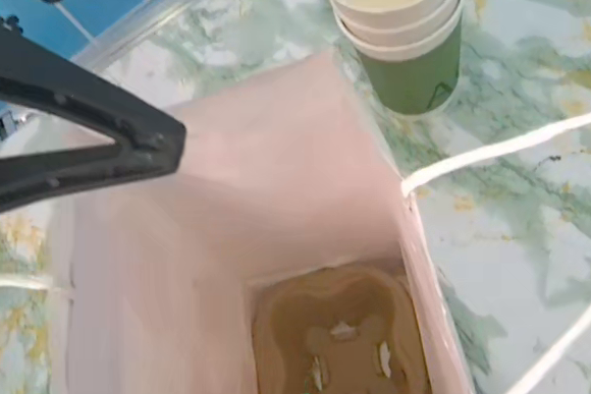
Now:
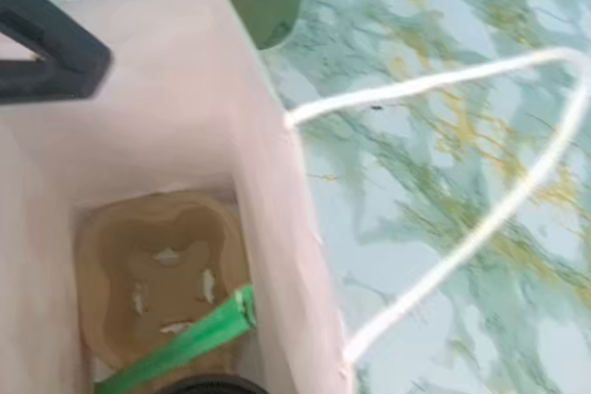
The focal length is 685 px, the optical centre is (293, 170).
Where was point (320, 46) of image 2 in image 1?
[486, 101]
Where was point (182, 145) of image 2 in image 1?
[338, 219]
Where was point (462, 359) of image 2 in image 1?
out of view
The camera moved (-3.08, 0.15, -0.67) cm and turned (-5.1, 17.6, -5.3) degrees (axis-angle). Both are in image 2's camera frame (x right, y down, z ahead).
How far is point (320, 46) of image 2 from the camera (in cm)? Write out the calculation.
Match in image 1: (486, 101)
Lens distortion: small, but non-square pixels can throw off triangulation
Depth: about 54.3 cm
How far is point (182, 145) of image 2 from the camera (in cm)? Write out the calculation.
Match in image 1: (338, 219)
Lens distortion: small
Corrected for the turn = (338, 219) rotated by (5.1, -17.6, 5.3) degrees = (123, 152)
Disparity in x = 123 - 182 = -59 px
Pixels from centre = 123 - 293 = -170 px
Depth = (focal length * move right - pixels from centre * move ahead) / disparity = (685 * (-3.08) - (-170) * (-0.67)) / (-59) = (-2109.8 - 113.9) / (-59) = -2223.7 / (-59) = 37.7 cm
